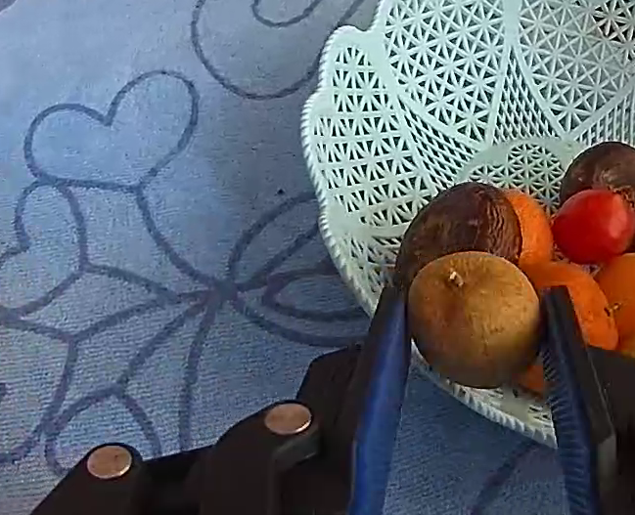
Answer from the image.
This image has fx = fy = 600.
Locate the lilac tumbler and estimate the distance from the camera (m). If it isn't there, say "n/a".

n/a

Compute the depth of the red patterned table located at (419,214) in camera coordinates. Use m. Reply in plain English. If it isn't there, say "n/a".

n/a

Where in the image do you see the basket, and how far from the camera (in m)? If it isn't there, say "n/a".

(578,91), 0.246 m

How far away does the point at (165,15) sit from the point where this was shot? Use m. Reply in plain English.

Maybe 0.275 m.

